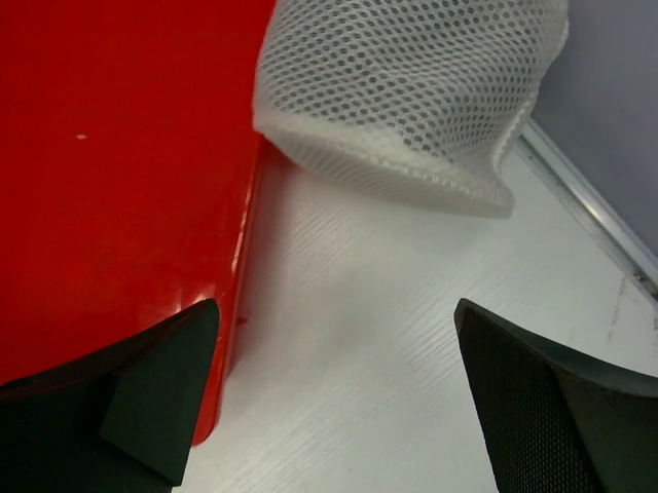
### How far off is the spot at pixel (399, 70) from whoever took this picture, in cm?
19.4 cm.

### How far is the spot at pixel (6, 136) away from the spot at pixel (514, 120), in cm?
41.2 cm.

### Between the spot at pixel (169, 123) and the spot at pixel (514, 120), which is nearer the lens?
The spot at pixel (514, 120).

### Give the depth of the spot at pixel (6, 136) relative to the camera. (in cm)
35.3 cm.

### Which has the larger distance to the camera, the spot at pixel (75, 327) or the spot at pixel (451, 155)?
The spot at pixel (75, 327).

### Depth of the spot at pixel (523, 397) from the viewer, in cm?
9.4 cm.

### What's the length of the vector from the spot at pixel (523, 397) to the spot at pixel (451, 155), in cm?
13.7 cm.

